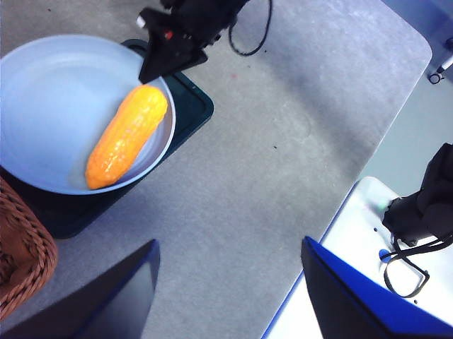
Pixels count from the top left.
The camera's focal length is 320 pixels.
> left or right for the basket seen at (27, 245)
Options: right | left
left
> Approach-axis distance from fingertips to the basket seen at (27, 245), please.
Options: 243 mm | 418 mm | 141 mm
141 mm
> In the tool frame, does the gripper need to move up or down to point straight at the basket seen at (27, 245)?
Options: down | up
down
